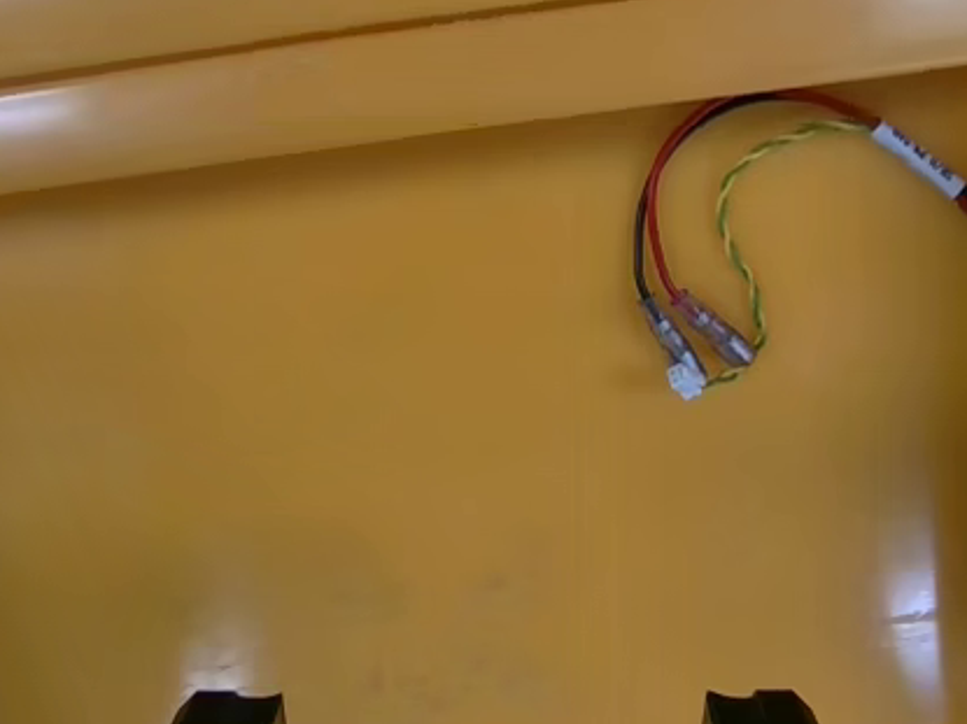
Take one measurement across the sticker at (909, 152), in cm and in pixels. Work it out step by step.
Actual size ≈ 2.4 cm
Edges: (876, 127), (961, 192)
Size in the image = √((961 − 876)² + (192 − 127)²) = 107 px
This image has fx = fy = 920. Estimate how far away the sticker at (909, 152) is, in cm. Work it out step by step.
Depth = focal length × actual size / size in the image = 920 × 2.4 / 107 = 20.6 cm
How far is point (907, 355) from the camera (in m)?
0.212
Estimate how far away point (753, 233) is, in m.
0.205
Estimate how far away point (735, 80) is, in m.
0.135
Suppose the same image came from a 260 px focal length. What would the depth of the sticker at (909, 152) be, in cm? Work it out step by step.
Depth = focal length × actual size / size in the image = 260 × 2.4 / 107 = 5.8 cm
